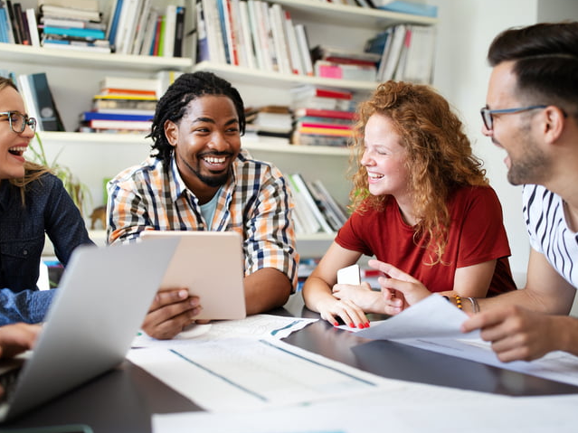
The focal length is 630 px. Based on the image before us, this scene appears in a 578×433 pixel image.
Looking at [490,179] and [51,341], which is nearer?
[51,341]

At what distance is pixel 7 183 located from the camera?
5.40 ft

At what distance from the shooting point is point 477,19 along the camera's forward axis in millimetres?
3167

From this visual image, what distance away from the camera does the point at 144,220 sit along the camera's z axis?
1.77 metres

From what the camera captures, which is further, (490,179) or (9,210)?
(490,179)

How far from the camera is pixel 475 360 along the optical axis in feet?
3.27

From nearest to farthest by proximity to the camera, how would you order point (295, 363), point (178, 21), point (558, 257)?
point (295, 363) < point (558, 257) < point (178, 21)

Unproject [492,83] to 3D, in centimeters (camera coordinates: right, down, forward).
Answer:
(40, -26, 121)

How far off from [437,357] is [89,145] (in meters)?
2.30

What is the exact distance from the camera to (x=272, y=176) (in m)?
1.94

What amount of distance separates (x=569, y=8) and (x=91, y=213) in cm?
237

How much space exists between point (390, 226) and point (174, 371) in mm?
1002

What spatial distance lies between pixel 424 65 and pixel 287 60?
0.74 metres

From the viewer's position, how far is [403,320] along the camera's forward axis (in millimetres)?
1004

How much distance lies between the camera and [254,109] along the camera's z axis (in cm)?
307

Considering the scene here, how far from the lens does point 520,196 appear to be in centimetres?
286

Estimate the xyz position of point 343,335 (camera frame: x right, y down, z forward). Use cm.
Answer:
(10, 23, 120)

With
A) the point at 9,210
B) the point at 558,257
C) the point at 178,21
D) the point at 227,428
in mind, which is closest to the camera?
the point at 227,428

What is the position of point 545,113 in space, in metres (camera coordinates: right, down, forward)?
(0.47, -0.19, 1.14)

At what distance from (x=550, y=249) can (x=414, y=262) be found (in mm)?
505

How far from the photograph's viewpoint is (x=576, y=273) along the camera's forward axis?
1210 millimetres

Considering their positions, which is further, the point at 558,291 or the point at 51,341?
the point at 558,291

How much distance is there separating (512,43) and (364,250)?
793 millimetres
